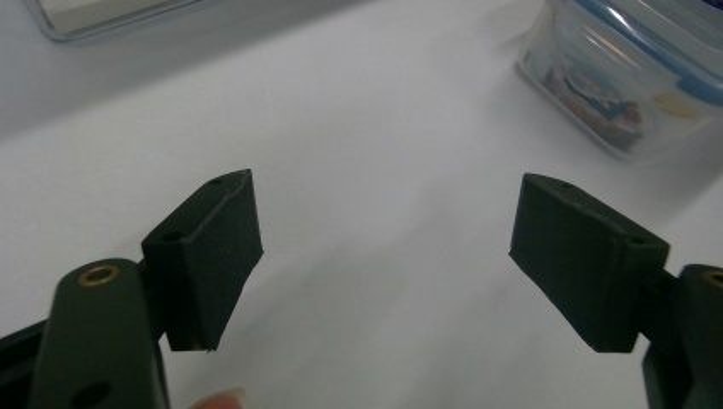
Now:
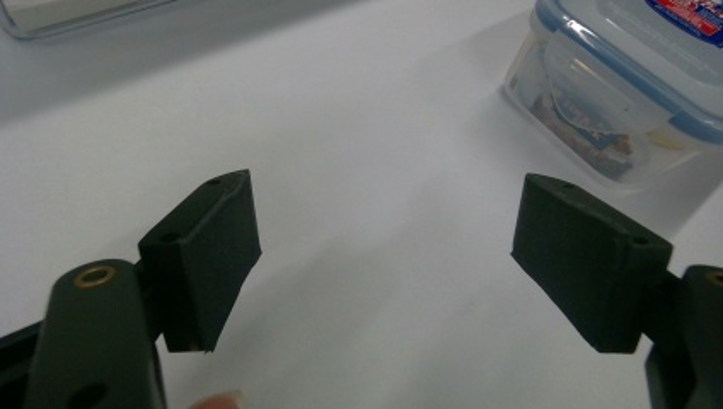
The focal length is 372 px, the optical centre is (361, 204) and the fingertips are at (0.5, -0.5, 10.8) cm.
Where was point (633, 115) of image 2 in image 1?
[641, 80]
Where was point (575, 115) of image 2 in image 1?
[585, 84]
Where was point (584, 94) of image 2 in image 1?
[593, 62]
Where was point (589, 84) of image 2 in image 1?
[598, 51]
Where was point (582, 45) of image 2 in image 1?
[591, 11]
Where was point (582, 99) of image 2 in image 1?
[592, 67]
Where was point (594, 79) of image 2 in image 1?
[603, 45]
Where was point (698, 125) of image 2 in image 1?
[709, 89]
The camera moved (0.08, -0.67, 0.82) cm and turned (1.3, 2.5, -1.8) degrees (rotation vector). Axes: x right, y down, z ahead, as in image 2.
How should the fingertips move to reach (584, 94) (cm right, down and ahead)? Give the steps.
In image 1: (593, 62)
Lens distortion: small, but the parallax is too slight for a reliable depth
Depth by eye ≈ 14.5 cm
Right of the camera ≈ 8.8 cm
Down from the camera ≈ -4.4 cm
Offset = (right, down, depth) - fingertips = (8.8, -4.4, 14.5) - (0.5, -0.5, 10.8) = (8.3, -3.9, 3.7) cm
Would the fingertips close on that exact spot? no
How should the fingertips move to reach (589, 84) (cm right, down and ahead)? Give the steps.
In image 1: (598, 51)
Lens distortion: small, but the parallax is too slight for a reliable depth
Depth by eye ≈ 14.1 cm
Right of the camera = (x - centre x) * depth / focal length = (589 - 361) * 14.1 / 372 = 8.6 cm
Down from the camera = (y - centre y) * depth / focal length = (84 - 204) * 14.1 / 372 = -4.5 cm
Offset = (right, down, depth) - fingertips = (8.6, -4.5, 14.1) - (0.5, -0.5, 10.8) = (8.1, -4.0, 3.3) cm
Would the fingertips close on that exact spot? no
